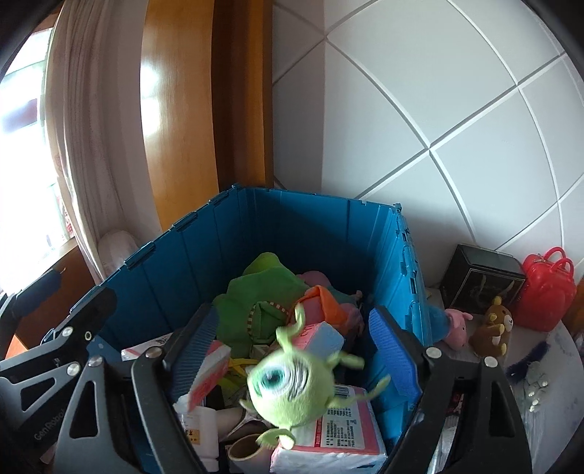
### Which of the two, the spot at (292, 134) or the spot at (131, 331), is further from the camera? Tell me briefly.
I'd go with the spot at (292, 134).

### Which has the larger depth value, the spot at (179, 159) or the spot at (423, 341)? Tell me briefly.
My answer is the spot at (179, 159).

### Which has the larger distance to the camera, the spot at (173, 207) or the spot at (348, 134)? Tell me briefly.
Probably the spot at (173, 207).

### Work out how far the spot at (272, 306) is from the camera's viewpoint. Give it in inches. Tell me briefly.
The camera is 16.2 inches from the spot at (272, 306).

